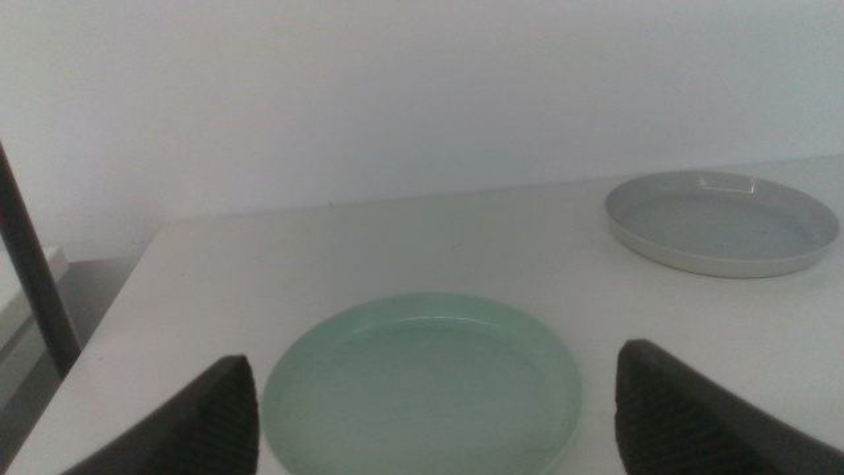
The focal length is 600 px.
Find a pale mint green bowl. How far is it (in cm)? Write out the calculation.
Pixel: (422, 383)
Opposite edges: (267, 383), (580, 383)
Apparent size = 580 − 267 = 313 px
Actual size ≈ 18.7 cm
Depth = focal length × actual size ÷ apparent size = 600 × 18.7 ÷ 313 = 35.8 cm
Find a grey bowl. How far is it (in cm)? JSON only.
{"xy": [722, 221], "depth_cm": 56.8}
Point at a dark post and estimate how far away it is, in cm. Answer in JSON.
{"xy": [33, 264], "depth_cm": 40.7}
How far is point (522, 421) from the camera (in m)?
0.342
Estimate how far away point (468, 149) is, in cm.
64.2
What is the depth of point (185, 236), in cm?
61.6
